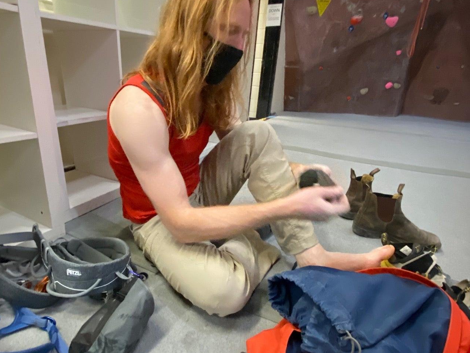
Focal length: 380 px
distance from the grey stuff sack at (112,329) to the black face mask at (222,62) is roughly 64.6cm
